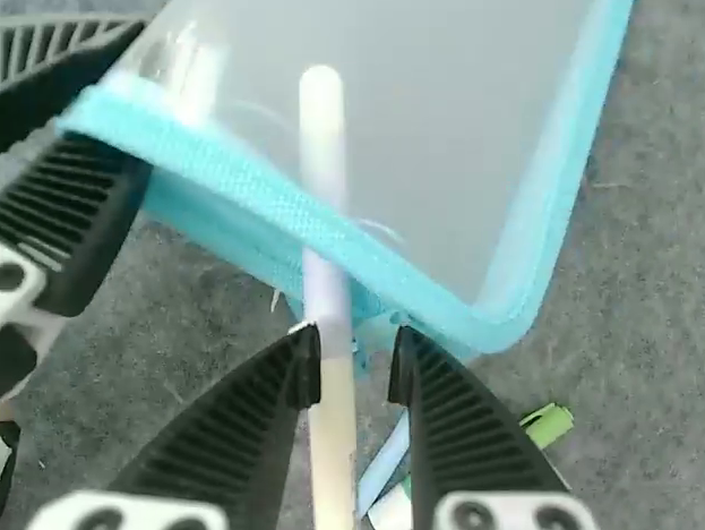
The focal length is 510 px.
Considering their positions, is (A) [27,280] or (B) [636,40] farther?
(B) [636,40]

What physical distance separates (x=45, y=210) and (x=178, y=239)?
4.37 inches

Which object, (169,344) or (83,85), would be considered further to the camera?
(169,344)

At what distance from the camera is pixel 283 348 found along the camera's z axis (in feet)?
0.397

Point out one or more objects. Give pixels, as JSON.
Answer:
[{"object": "slim white pen", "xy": [323, 161]}]

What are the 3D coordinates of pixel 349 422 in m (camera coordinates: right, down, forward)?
(-0.001, 0.044, 0.144)

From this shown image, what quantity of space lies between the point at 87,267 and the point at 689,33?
26.4 cm

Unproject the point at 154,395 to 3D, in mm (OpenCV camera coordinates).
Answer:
(-91, 60, 240)

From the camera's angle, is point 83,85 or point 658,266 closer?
point 83,85

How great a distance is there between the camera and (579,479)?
0.256m

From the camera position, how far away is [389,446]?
0.241 m

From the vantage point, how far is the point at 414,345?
12.6 centimetres

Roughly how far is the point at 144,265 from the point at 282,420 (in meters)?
0.154

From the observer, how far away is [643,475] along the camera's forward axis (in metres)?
0.257

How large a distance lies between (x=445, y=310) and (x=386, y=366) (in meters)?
0.120

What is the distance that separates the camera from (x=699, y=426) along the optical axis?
0.255 m

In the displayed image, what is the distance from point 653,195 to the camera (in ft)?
0.779

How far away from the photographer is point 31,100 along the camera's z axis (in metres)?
0.131
